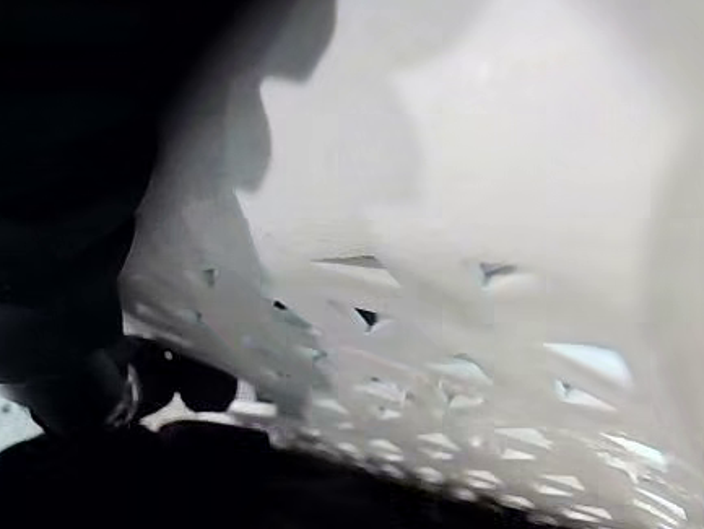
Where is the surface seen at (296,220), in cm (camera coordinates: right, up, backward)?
(-0.7, 0.5, -6.1)

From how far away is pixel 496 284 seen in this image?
0.060 meters

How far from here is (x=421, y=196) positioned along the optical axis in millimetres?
53

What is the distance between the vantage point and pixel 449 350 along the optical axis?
0.076m

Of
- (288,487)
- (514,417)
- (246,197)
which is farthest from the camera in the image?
(288,487)

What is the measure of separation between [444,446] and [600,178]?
0.261 feet

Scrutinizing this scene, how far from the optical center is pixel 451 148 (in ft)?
0.156

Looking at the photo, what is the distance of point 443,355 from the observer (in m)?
0.078

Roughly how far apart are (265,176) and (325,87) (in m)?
0.014

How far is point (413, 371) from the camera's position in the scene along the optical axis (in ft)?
0.279

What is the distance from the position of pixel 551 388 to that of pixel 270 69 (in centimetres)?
6.0

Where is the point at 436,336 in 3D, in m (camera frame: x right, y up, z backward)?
(0.013, -0.011, -0.074)

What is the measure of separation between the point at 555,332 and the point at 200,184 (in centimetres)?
4.9

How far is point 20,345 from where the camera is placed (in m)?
0.073

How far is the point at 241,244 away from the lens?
6.9 cm

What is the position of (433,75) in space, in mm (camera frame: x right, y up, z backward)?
(7, 16, -43)

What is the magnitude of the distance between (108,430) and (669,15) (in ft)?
0.413

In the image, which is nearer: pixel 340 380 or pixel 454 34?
pixel 454 34

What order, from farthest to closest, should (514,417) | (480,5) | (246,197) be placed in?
(514,417)
(246,197)
(480,5)

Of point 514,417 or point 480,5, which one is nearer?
point 480,5

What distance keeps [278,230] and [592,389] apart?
51 mm

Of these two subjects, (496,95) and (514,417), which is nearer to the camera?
(496,95)

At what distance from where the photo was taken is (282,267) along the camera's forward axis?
0.070 m
